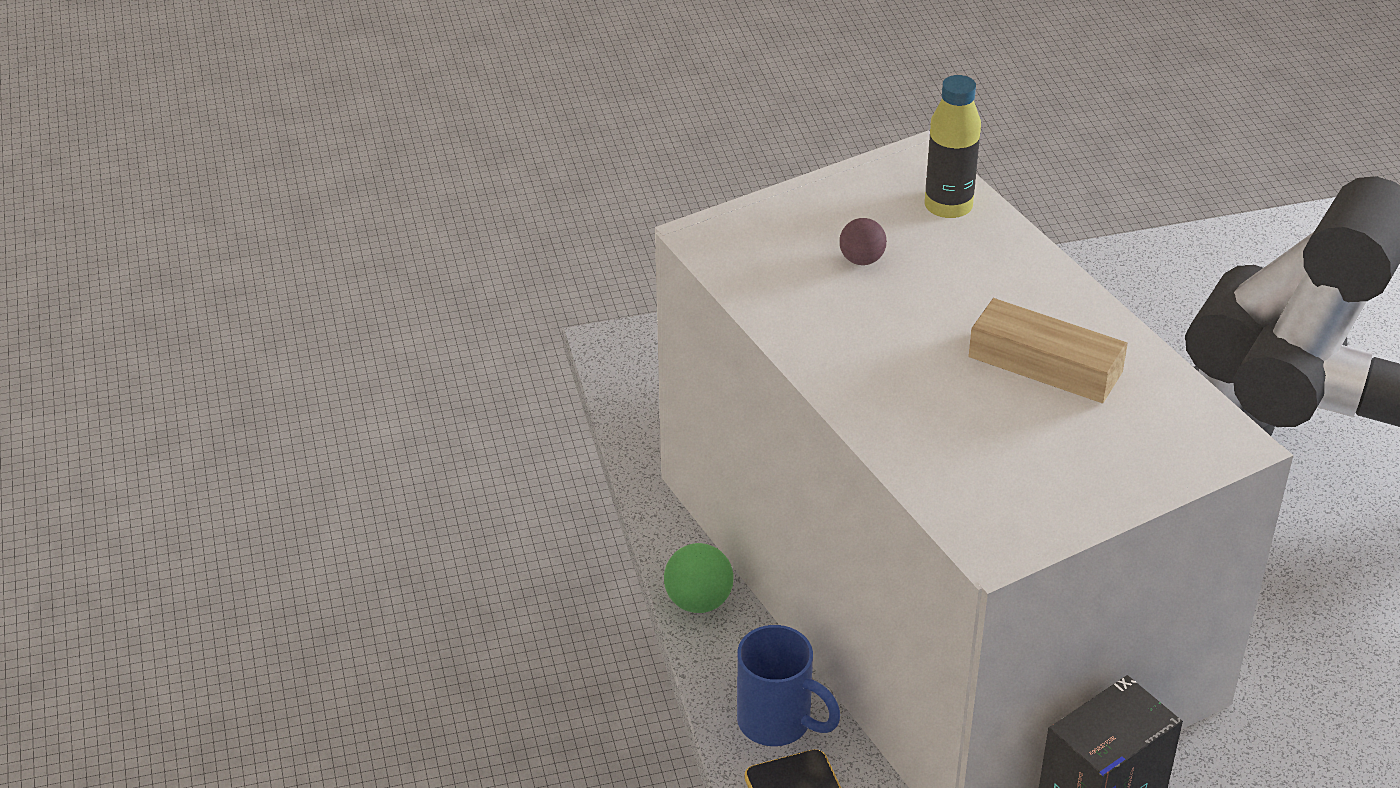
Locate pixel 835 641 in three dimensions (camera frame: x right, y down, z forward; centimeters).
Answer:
(12.2, 22.4, 195.5)

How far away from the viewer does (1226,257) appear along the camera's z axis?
247.3cm

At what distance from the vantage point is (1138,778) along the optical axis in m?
1.792

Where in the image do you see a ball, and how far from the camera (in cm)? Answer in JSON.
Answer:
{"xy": [863, 241], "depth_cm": 193.2}

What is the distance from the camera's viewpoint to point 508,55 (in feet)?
13.681

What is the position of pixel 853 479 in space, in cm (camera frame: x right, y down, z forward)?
(12.8, 7.1, 180.0)

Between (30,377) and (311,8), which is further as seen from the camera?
(311,8)

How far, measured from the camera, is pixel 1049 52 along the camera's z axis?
13.668ft

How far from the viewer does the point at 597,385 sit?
2318 mm

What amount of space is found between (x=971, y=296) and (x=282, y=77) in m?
2.478

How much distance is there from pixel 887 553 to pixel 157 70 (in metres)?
2.739

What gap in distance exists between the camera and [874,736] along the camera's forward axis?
76.80 inches

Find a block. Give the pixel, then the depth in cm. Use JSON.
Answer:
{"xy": [1048, 350], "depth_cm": 182.1}

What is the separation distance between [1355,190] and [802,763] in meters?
0.752

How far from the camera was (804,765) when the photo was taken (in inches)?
75.95

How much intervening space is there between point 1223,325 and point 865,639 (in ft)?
1.731

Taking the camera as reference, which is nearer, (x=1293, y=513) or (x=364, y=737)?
(x=1293, y=513)

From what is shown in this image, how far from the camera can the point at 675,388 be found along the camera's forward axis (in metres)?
2.091

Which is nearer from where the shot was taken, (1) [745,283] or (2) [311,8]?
(1) [745,283]
